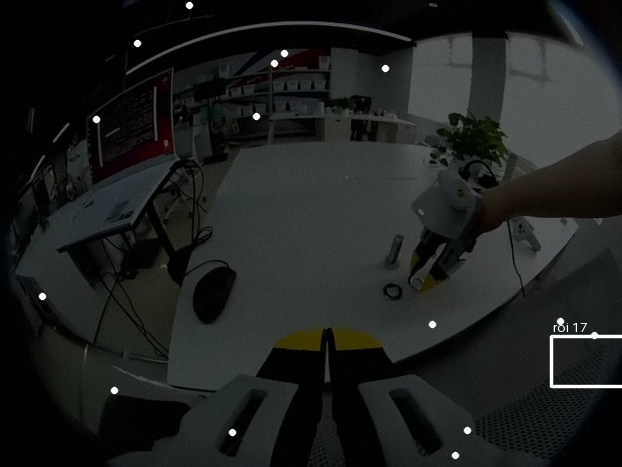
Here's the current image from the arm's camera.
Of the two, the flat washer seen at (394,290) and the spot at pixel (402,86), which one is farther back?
The spot at pixel (402,86).
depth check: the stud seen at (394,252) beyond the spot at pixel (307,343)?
Yes.
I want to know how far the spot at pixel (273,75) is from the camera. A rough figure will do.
Roughly 4.23 metres.
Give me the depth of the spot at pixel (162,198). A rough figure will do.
Roughly 2.05 metres.
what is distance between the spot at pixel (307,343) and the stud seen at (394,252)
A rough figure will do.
Roughly 0.31 metres.
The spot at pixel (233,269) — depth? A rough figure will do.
Roughly 0.38 metres.
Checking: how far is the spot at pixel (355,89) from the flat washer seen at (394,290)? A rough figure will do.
Roughly 5.91 metres.
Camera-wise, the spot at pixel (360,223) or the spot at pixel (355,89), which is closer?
The spot at pixel (360,223).
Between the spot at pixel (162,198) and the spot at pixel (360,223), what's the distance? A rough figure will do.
Roughly 2.71 metres.
